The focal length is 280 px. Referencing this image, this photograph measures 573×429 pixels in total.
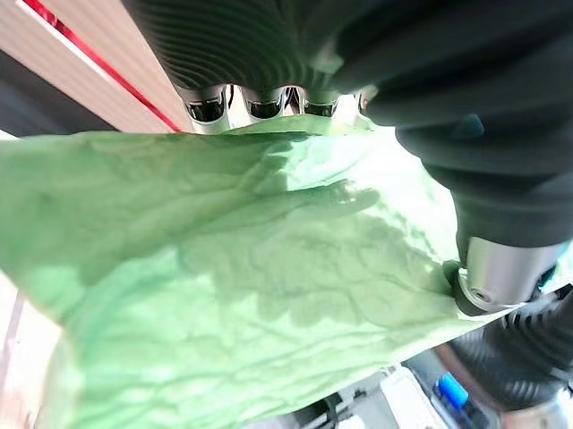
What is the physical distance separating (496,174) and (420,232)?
0.046 m

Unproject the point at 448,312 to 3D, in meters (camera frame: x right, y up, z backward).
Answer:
(0.057, -0.030, -0.103)

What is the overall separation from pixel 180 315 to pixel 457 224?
0.290ft

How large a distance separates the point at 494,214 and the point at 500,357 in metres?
0.187

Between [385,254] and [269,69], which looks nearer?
[269,69]

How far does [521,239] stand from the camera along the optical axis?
0.071 meters

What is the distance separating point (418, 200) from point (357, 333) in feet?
0.197

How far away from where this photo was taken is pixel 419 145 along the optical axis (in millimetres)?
68

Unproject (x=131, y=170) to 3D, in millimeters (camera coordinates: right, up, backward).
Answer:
(-52, 20, -91)

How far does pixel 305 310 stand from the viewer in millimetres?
92

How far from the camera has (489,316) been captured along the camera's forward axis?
0.103 metres

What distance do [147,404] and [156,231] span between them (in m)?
0.051

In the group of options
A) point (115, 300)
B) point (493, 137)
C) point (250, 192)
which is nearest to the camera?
point (493, 137)

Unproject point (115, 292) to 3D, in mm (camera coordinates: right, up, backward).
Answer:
(-52, -18, -82)

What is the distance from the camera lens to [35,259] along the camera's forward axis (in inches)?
3.41

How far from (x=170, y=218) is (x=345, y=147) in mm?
76

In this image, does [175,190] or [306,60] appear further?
[175,190]

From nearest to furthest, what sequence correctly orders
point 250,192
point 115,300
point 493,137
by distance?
point 493,137 → point 115,300 → point 250,192

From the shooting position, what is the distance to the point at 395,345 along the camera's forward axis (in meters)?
0.100

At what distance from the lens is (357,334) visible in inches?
3.79

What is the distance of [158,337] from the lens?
0.082 meters

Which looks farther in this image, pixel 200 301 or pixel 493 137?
pixel 200 301

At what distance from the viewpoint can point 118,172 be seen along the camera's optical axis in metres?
0.089
